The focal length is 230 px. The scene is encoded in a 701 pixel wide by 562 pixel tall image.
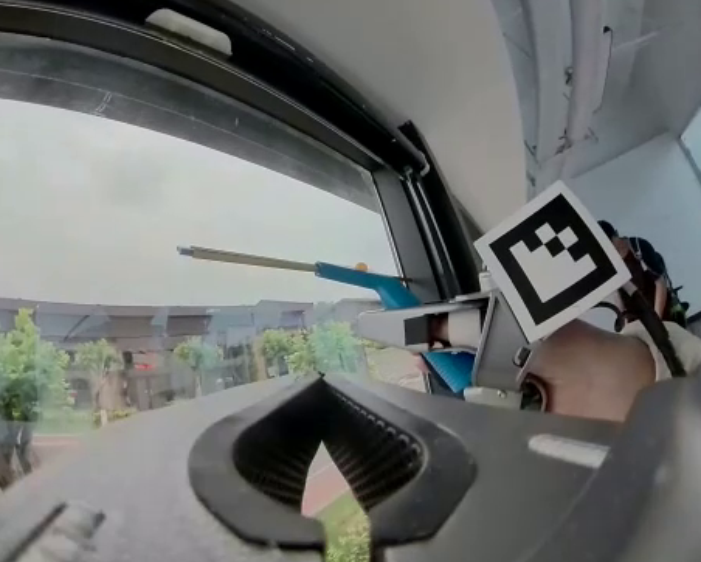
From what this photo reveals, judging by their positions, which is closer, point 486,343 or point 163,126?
point 486,343

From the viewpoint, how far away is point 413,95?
385mm

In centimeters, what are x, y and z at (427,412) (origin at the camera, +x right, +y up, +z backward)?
(2.7, -4.5, -7.5)

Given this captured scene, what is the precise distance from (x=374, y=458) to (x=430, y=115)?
23.43 inches

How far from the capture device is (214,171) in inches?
8.02

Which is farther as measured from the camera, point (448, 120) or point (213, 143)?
point (448, 120)

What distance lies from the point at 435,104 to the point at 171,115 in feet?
1.615

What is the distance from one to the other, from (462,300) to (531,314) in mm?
45

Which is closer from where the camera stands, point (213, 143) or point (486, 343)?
point (486, 343)

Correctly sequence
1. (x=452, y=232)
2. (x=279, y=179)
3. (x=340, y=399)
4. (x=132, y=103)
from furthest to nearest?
(x=452, y=232) → (x=279, y=179) → (x=132, y=103) → (x=340, y=399)

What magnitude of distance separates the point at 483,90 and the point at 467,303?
533mm

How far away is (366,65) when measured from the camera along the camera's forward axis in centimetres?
30.4

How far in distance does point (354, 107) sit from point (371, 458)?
0.327 m

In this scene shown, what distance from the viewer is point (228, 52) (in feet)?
0.421

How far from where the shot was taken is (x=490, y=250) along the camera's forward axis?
11.4cm

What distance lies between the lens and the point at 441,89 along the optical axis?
376 millimetres

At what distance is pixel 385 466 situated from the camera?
7.2 cm

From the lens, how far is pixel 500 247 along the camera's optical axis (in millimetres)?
112

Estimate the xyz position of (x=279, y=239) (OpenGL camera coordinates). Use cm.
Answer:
(-8.0, 4.7, -25.6)

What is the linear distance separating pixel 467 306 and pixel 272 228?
0.209 meters

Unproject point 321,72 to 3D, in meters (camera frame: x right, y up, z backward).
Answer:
(-0.024, 0.221, -0.193)

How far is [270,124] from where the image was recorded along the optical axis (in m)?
0.269

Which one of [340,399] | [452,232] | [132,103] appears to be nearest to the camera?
[340,399]
